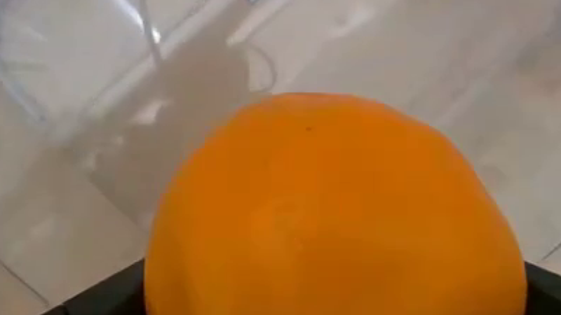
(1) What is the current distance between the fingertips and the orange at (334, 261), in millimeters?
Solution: 44 millimeters
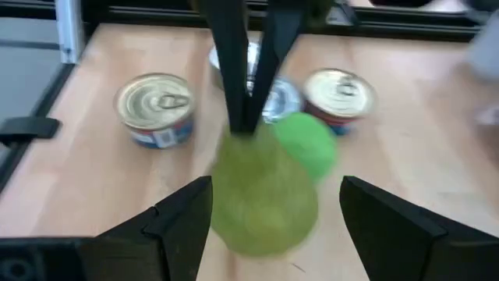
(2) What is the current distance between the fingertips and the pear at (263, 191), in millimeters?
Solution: 32 millimeters
